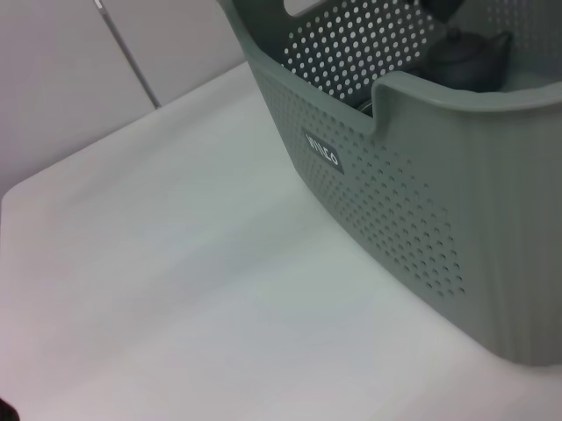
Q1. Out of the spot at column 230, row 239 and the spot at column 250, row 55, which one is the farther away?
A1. the spot at column 230, row 239

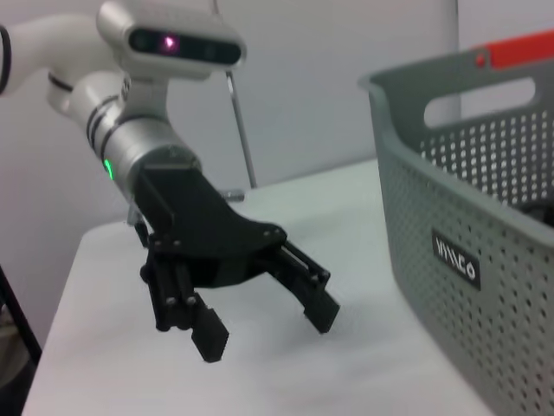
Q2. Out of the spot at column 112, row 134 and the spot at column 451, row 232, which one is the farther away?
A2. the spot at column 112, row 134

